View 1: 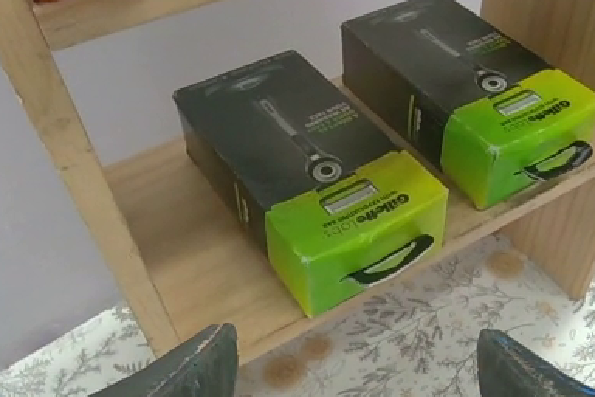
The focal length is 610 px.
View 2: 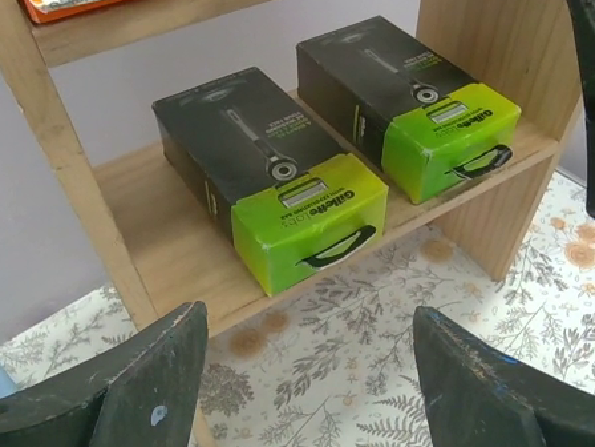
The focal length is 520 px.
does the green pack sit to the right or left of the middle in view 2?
right
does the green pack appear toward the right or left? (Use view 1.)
right
